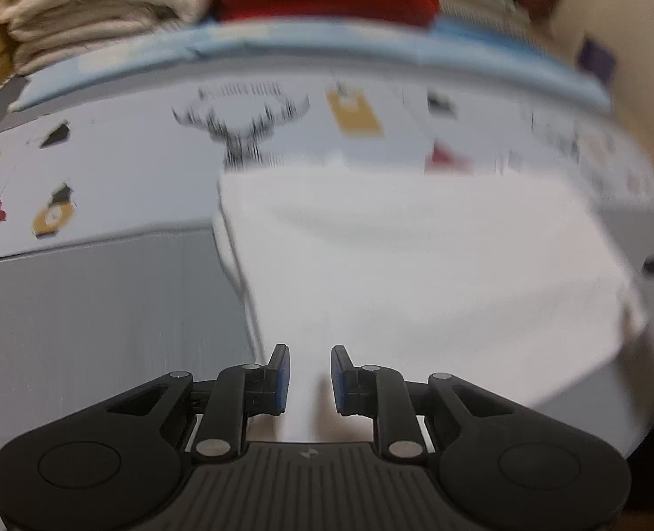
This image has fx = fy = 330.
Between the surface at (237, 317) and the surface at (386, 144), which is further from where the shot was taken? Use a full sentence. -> Seen from the camera, of the surface at (386, 144) and the surface at (237, 317) the further one is the surface at (386, 144).
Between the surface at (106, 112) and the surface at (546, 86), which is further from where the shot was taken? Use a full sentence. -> Seen from the camera, of the surface at (546, 86) and the surface at (106, 112) the further one is the surface at (546, 86).
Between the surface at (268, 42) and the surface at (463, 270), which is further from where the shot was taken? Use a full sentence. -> Seen from the camera, of the surface at (463, 270) and the surface at (268, 42) the further one is the surface at (268, 42).
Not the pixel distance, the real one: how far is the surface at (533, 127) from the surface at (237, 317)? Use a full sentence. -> The Euclidean distance from the surface at (533, 127) to the surface at (237, 317) measures 62 cm.
